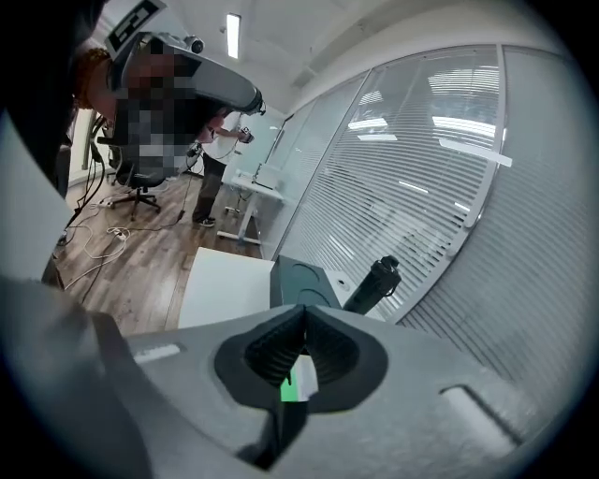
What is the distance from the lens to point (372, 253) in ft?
1.96

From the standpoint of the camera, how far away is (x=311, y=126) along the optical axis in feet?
5.13

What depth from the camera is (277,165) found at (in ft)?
7.95

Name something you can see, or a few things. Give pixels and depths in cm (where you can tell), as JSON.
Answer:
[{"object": "container", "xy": [302, 280], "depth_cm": 33.8}, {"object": "package", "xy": [298, 382]}]

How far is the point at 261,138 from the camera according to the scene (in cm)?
320.4

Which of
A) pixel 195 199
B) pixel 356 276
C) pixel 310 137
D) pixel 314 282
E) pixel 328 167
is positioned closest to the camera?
pixel 314 282

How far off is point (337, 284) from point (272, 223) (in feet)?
4.51

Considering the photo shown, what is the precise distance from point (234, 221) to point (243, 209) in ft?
1.80

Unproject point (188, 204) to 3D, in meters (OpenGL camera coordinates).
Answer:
(-1.850, 0.527, -1.924)

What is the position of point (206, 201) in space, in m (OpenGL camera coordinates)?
(-1.139, 0.419, -1.479)

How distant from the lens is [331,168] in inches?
39.76

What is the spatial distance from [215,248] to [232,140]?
1.21 m

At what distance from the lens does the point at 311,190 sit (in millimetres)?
1190

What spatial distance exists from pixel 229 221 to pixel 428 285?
7.980ft

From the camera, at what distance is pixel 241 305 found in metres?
0.27

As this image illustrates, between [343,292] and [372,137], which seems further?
[372,137]

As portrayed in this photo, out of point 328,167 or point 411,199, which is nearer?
point 411,199

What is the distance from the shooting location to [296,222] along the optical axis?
4.248 feet
